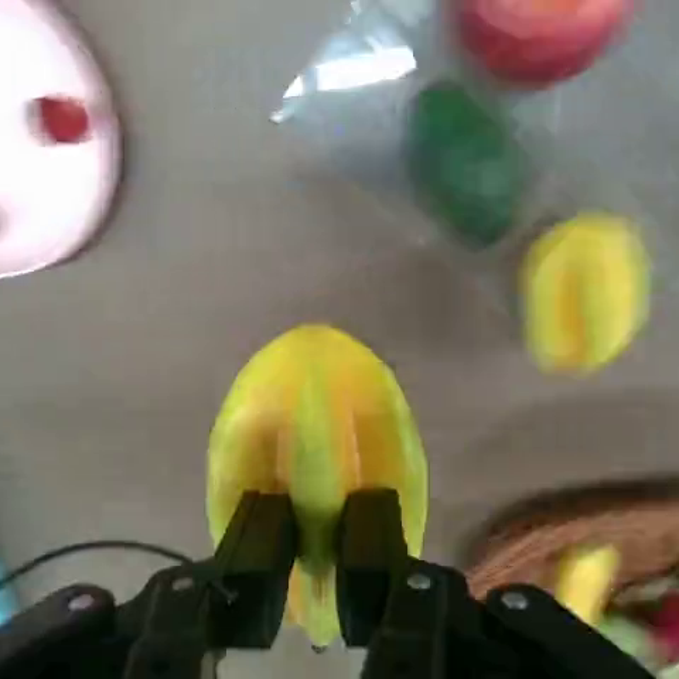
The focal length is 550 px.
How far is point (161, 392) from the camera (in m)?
0.455
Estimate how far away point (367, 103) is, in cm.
36.4
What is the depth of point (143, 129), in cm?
37.2
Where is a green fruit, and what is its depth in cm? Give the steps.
Location: (466, 163)
Opposite edges: (410, 109), (514, 213)
Apparent size = √((514 − 410)² + (213 − 109)²) = 147 px
True size ≈ 8.4 cm
Distance from the camera = focal length × true size ÷ apparent size = 550 × 8.4 ÷ 147 = 31.4 cm
